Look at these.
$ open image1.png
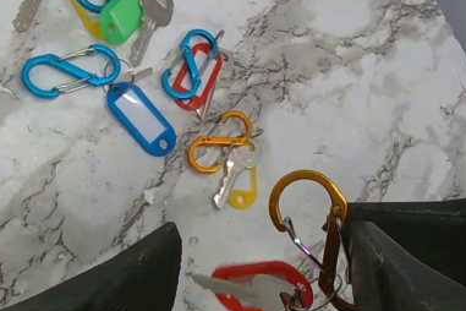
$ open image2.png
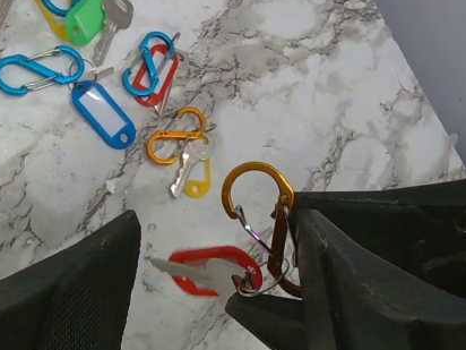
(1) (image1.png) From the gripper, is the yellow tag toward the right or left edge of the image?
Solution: left
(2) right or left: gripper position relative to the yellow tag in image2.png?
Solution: right
